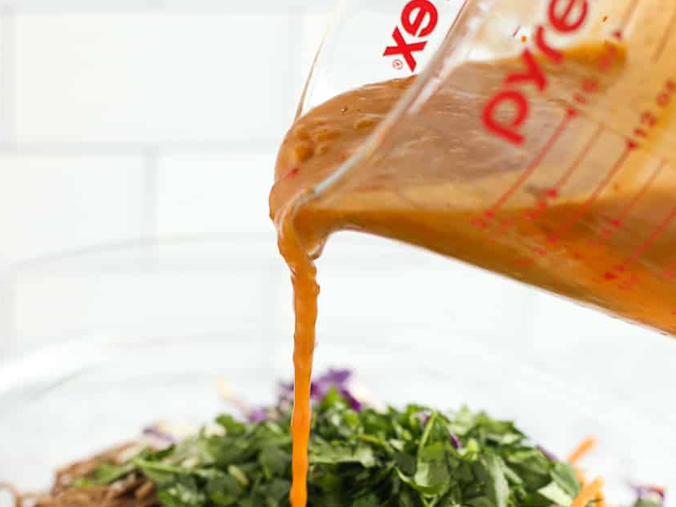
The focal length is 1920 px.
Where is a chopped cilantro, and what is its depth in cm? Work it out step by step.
Position in the image: (360, 474)
Edge pixels: (96, 471), (574, 477)
Span in the image = √((574 - 96)² + (477 - 471)²) = 478 px
True span ≈ 16.5 cm
Distance from the camera = focal length × true span / span in the image = 1920 × 16.5 / 478 = 66.3 cm
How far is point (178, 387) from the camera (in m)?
0.82
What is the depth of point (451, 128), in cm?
49.2
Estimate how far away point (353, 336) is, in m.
0.81
